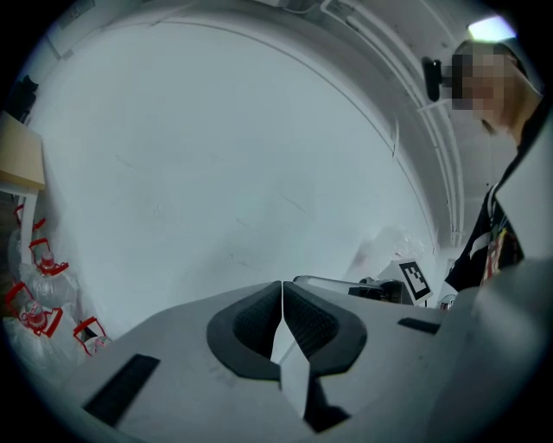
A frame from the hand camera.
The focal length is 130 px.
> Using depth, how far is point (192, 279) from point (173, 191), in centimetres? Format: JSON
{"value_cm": 31.4}
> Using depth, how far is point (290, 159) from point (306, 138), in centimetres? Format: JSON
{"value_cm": 16.1}
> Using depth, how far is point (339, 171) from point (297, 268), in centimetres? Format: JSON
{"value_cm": 51.8}
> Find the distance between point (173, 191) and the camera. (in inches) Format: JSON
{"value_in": 14.7}
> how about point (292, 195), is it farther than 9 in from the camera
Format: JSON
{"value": true}
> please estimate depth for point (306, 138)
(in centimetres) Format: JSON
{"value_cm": 55.7}
